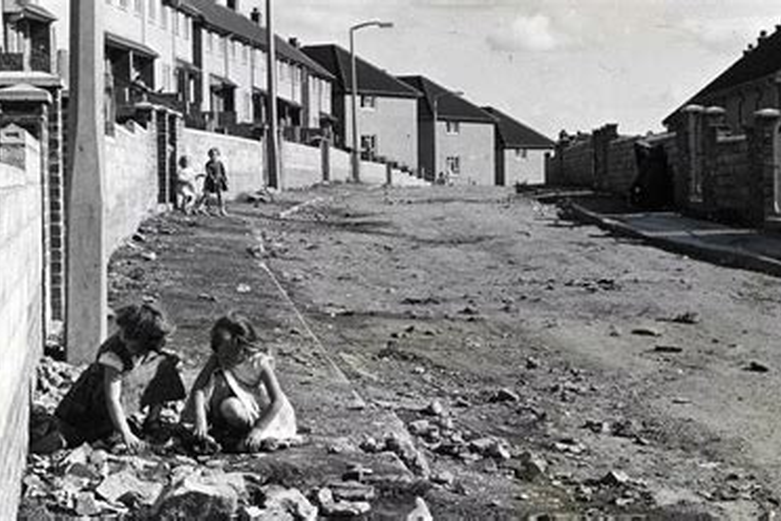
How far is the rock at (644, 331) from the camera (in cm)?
1026.6
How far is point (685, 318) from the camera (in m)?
10.859
